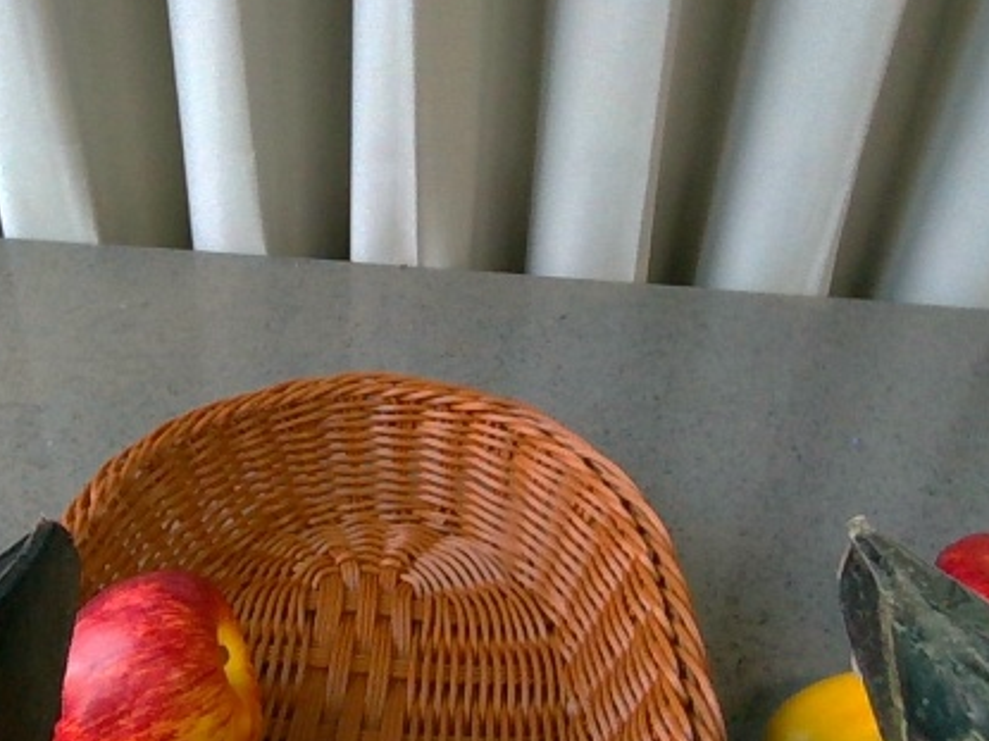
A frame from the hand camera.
(1) In the wrist camera image, what side-to-side and up-down translation aligns the tool tip with the red apple, in centimetres?
Solution: left by 7.0, then down by 15.3
(2) By how much should the gripper move forward to bring its tips level with the red apple, in centimetres?
Solution: 11.7
